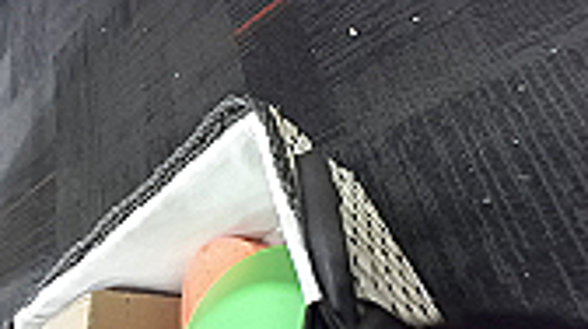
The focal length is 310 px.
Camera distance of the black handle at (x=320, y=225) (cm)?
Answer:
About 15cm.
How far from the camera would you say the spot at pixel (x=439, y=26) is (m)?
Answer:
Roughly 0.32m.
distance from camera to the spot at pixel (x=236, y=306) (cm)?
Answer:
It's roughly 23cm from the lens.
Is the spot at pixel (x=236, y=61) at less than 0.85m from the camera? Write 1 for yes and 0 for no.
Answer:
1
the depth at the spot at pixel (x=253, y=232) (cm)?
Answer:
Around 32cm.
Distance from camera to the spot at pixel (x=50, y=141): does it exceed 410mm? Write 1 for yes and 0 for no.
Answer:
1
